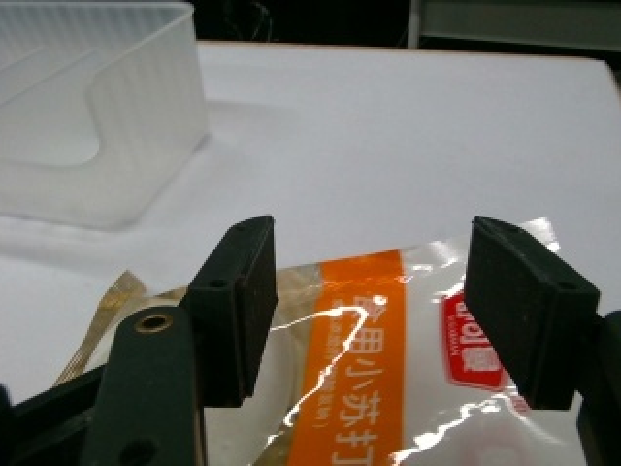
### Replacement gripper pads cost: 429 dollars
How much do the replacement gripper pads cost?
429 dollars

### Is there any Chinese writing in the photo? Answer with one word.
Yes

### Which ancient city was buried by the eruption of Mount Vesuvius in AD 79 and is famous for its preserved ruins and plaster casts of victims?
Pompeii

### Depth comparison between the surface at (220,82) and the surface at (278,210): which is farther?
The surface at (220,82).

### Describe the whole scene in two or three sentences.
Two black gripper fingers reach in from the lower part of the view, on either side of a glossy packet with an orange band and a red label. A translucent plastic container sits at the upper left on a white tabletop. The area beyond the table's far edge is mostly dark.

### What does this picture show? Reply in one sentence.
A black two-fingered gripper is positioned over a shiny plastic packet with an orange stripe, with a translucent plastic bin behind it on a white surface.

